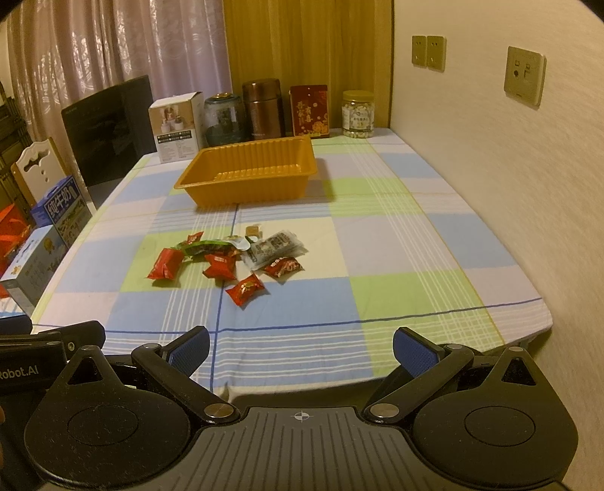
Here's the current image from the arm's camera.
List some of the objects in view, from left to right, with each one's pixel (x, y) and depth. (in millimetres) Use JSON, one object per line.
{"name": "black monitor", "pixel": [108, 130], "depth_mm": 790}
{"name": "red snack packet", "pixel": [168, 263], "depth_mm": 380}
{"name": "white cardboard box", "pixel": [177, 122], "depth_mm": 662}
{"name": "green snack packet", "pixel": [204, 247], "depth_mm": 403}
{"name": "red snack packet", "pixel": [221, 267], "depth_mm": 373}
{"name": "glass jar", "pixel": [225, 120], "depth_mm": 703}
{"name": "red snack packet", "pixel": [242, 292], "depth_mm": 348}
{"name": "clear plastic snack packet", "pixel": [260, 253], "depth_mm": 392}
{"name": "brown metal canister", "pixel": [262, 98], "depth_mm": 683}
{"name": "orange plastic basket", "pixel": [281, 169], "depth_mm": 642}
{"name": "red snack packet", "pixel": [281, 266], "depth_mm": 381}
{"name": "dark red box", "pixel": [309, 103], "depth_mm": 708}
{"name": "glass jar", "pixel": [358, 106], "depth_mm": 717}

